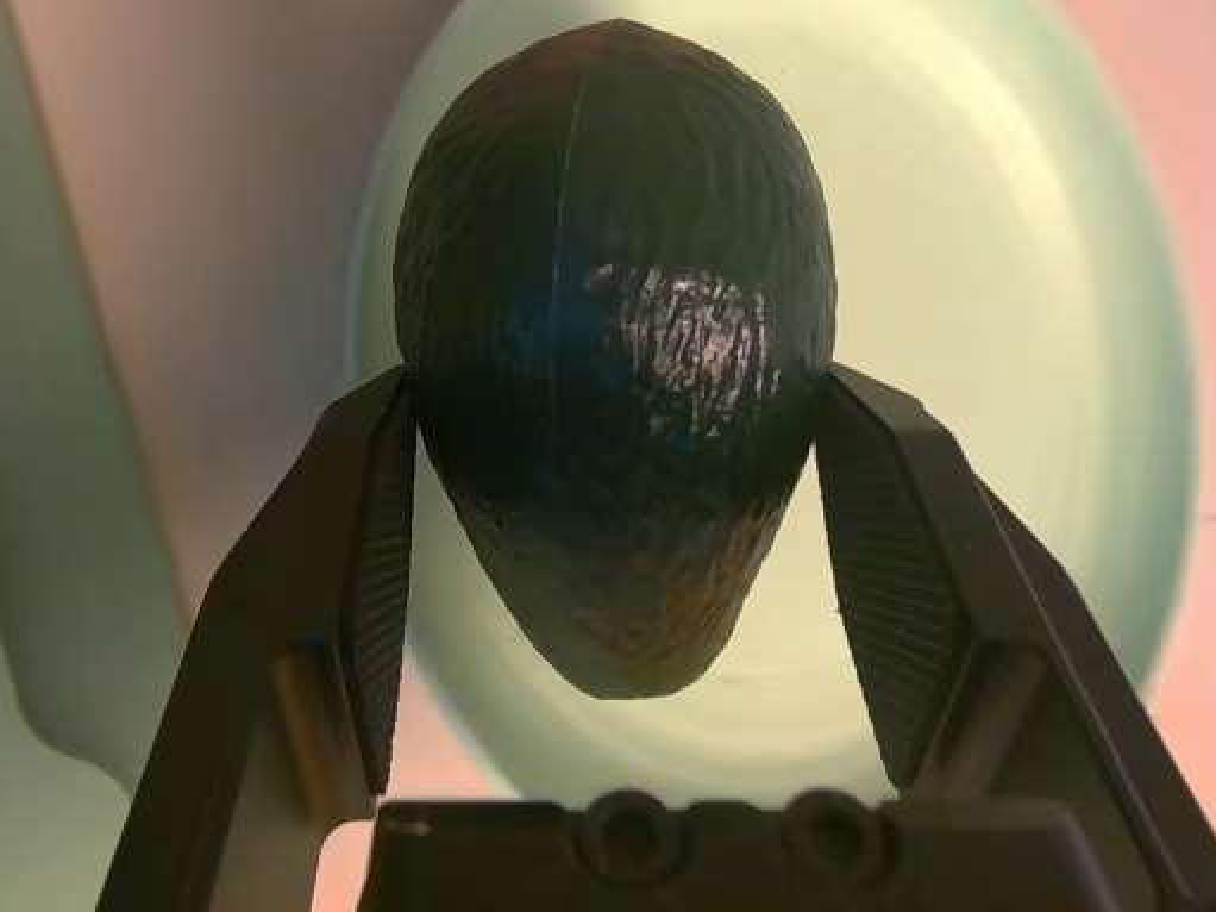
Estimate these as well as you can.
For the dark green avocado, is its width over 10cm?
No
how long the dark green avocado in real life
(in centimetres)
8.4cm
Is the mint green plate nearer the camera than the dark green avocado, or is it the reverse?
The dark green avocado
